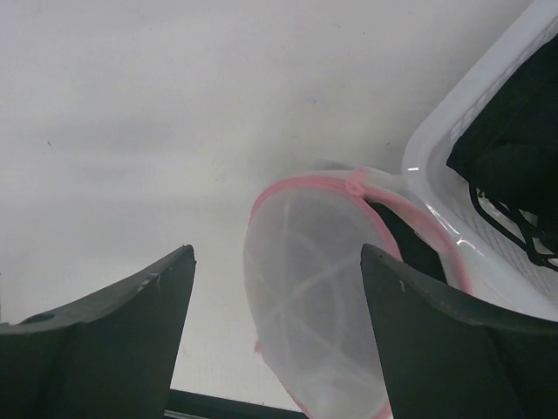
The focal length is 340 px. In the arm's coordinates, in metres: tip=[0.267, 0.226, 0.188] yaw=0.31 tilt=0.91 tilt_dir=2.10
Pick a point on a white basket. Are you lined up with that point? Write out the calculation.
White basket: at (506, 279)
Spot straight below the gripper: (306, 242)
Error right in the picture: about 0.112 m
Error up in the picture: about -0.019 m
Picture right, in the arm's axes = (cos(yaw), sin(yaw)) = (cos(0.31), sin(0.31)) = (0.952, 0.305)
Picture up, in the arm's axes = (-sin(yaw), cos(yaw)) = (-0.305, 0.952)
Move = error right * picture right + error up * picture up = 0.112 * (0.952, 0.305) + (-0.019) * (-0.305, 0.952) = (0.112, 0.016) m
Goal = tip + move = (0.267, 0.226) + (0.112, 0.016) = (0.379, 0.242) m
Length of the move = sqrt(0.112^2 + 0.016^2) = 0.113 m
Lined up (within 0.02 m)? 0.113 >= 0.02, so no
